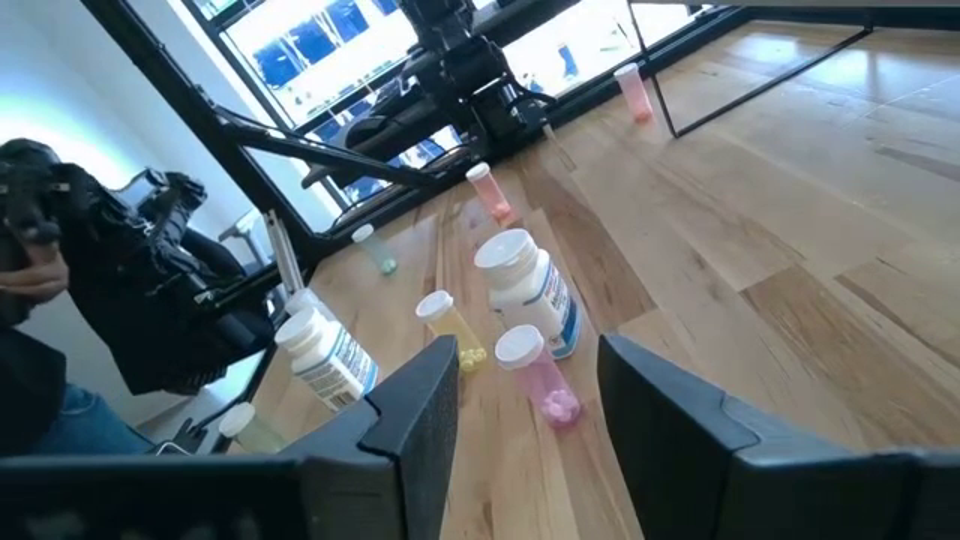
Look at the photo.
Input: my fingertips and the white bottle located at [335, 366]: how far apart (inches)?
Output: about 11.7 inches
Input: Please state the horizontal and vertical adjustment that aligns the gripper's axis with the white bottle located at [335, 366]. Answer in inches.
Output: 5.1 inches left and 5.6 inches down
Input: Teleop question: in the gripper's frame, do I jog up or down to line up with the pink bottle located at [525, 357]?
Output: down
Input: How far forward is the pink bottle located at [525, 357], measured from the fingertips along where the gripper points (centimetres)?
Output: about 12.4 centimetres
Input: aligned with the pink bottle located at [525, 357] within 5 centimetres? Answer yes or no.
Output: no
